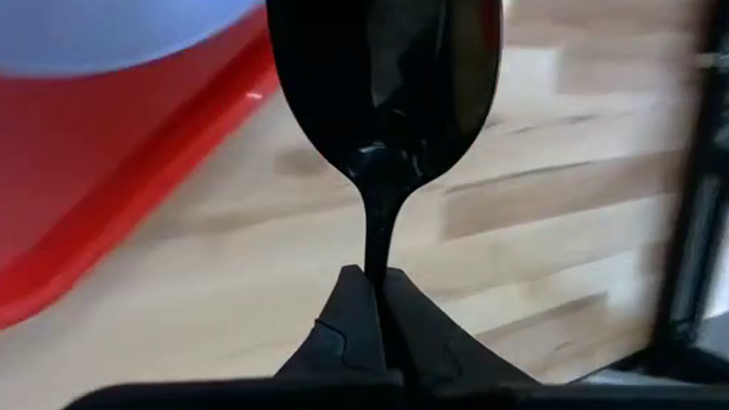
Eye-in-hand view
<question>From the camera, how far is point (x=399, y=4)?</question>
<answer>3.7 inches</answer>
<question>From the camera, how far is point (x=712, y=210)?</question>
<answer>18.8 inches</answer>
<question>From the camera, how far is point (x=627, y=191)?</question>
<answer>17.0 inches</answer>
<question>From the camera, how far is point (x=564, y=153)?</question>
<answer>14.7 inches</answer>
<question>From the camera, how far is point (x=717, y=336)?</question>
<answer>20.7 inches</answer>
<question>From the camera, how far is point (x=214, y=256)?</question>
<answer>9.8 inches</answer>
